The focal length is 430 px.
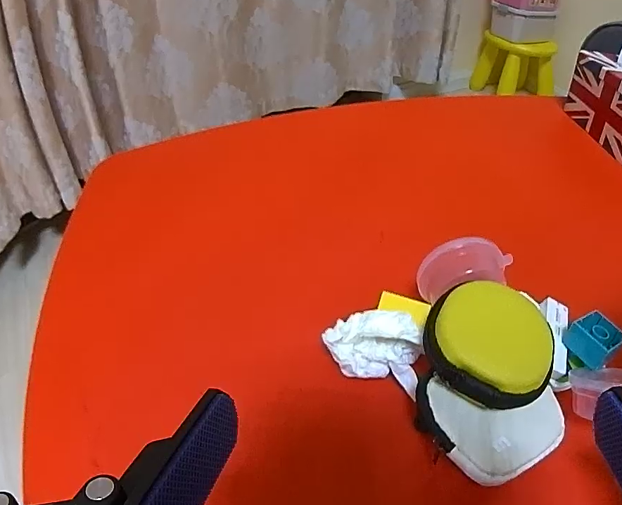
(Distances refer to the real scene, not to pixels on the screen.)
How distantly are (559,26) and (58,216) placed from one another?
1852mm

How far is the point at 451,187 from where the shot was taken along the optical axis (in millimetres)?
389

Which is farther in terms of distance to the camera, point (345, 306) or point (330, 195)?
point (330, 195)

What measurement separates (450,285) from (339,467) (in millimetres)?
130

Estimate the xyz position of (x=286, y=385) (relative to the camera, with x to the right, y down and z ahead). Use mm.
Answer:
(-17, 81, 260)

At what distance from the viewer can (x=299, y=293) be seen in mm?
313

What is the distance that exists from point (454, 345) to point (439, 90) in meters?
1.496

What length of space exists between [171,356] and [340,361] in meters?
0.120

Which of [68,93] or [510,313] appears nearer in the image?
[510,313]

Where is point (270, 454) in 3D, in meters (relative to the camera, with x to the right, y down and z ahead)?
(-0.028, 0.114, 0.229)

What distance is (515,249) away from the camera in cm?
32.5

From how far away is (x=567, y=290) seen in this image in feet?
0.946

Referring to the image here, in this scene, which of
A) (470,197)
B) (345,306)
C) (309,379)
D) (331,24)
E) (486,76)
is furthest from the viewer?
(486,76)

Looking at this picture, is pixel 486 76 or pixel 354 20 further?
pixel 486 76

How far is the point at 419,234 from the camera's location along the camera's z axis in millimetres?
347

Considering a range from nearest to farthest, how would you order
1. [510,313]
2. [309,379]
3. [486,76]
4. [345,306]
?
1. [510,313]
2. [309,379]
3. [345,306]
4. [486,76]

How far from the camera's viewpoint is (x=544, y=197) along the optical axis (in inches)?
14.56

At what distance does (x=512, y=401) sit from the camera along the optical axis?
191 millimetres

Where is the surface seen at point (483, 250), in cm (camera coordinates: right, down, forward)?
(10.6, -0.2, 25.3)

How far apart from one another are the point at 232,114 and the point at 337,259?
0.919m

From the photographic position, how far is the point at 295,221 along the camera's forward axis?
0.371 metres

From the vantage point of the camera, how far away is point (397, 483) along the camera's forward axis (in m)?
0.208

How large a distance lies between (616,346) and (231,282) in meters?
0.275
